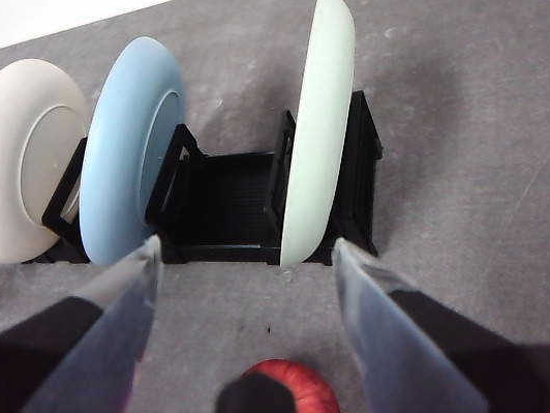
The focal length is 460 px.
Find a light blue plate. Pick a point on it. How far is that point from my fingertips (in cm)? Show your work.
Where the fingertips would meet: pixel (248, 253), depth ≈ 13.4 cm
Light blue plate: pixel (139, 113), depth ≈ 33.8 cm
Forward = object depth − fingertip depth = 33.8 − 13.4 = 20.4 cm
Right of the fingertips ≈ -8.0 cm
Down from the fingertips ≈ -6.2 cm
Straight-line distance = √(forward² + right² + down²) = √(20.4² + (-8.0)² + (-6.2)²) = 22.8 cm
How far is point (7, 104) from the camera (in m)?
0.395
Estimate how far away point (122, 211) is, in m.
0.348
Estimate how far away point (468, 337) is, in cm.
8.1
